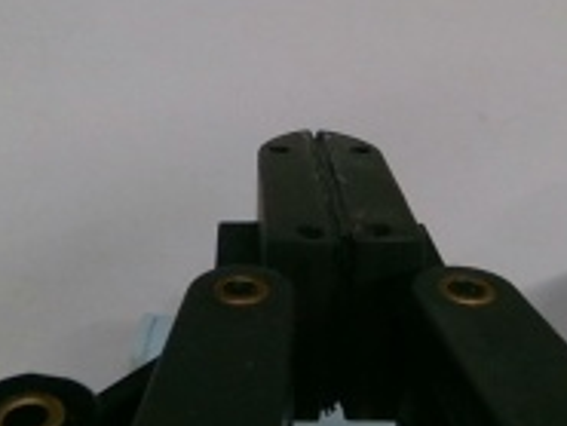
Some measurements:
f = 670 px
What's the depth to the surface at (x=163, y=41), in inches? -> around 8.7in
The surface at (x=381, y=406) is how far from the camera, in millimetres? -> around 85mm
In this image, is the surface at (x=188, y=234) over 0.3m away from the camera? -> no
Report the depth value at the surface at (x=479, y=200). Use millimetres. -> around 210mm
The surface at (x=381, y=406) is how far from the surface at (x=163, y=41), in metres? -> around 0.168m
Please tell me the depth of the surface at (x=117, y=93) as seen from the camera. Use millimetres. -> around 211mm
